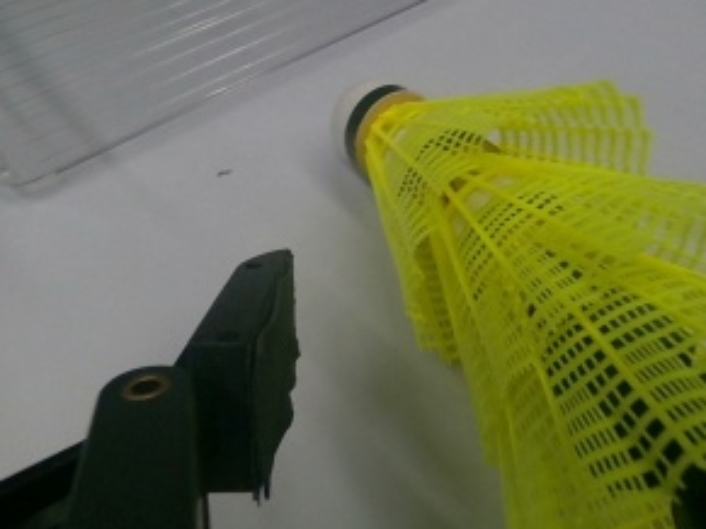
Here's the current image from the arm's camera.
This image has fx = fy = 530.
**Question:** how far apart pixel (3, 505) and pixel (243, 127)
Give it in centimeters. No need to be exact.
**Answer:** 13 cm

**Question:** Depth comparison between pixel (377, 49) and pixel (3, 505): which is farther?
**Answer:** Pixel (377, 49)

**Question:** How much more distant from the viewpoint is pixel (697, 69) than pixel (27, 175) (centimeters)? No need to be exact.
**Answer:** 3 cm

